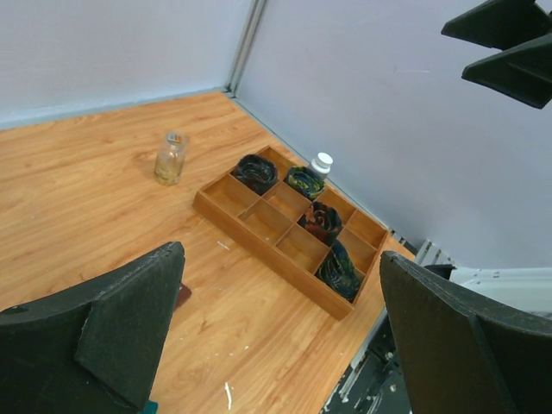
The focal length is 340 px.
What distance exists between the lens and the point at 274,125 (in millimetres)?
1027

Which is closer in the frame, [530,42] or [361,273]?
[530,42]

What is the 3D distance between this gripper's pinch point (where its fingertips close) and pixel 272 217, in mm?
522

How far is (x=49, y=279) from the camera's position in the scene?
17.94 inches

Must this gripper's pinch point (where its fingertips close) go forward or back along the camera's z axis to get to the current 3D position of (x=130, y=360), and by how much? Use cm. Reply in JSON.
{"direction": "back", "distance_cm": 4.9}

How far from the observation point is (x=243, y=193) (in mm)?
672

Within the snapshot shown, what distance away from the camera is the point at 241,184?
667 mm

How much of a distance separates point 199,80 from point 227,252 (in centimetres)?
57.2

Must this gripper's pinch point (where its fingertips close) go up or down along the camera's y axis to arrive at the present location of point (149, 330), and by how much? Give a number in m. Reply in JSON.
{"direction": "down", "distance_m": 0.022}

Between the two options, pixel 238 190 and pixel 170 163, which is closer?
pixel 170 163

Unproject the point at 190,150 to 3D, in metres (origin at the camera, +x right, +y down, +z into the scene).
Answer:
(-0.203, -0.133, 0.750)

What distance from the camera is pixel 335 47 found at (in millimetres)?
829

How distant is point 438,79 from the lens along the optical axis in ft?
2.39

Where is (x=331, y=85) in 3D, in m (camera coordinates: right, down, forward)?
(0.131, -0.324, 0.875)

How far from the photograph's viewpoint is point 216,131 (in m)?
0.84

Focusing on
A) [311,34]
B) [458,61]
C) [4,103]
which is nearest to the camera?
[4,103]

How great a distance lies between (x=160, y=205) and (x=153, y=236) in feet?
0.24

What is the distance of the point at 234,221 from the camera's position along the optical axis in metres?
0.60

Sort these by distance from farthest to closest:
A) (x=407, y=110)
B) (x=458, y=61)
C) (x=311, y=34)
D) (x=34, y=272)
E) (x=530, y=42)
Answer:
(x=311, y=34) → (x=407, y=110) → (x=458, y=61) → (x=34, y=272) → (x=530, y=42)

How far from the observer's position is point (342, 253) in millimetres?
596

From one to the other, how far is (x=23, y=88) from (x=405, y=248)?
0.86m

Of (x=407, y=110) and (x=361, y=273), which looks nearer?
(x=361, y=273)

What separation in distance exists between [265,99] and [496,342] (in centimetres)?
101.4

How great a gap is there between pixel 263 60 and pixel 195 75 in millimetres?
199

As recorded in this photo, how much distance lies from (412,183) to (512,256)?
28.4cm

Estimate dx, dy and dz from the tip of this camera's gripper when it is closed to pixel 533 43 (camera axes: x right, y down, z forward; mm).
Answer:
(218, -162, 137)

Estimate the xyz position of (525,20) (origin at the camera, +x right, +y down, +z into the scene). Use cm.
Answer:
(26.1, -20.3, 35.7)
